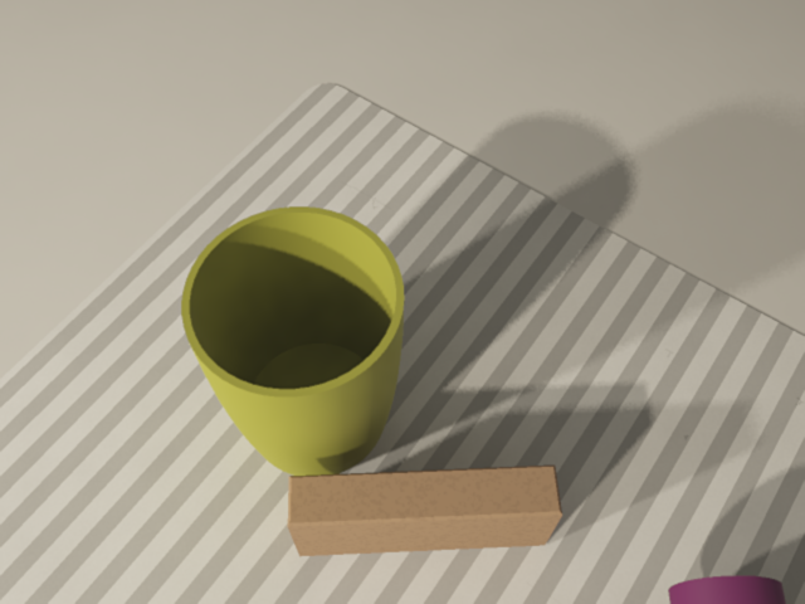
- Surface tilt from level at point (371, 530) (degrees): 90 deg
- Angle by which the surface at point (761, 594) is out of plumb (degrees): 74 deg
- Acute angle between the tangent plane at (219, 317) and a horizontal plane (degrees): 88 deg
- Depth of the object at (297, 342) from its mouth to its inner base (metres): 0.069 m
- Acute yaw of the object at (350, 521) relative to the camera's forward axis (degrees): 87 deg
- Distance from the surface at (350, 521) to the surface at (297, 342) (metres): 0.076 m
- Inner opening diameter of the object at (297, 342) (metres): 0.053 m
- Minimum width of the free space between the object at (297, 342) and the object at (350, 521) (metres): 0.006 m
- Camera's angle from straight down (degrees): 31 deg
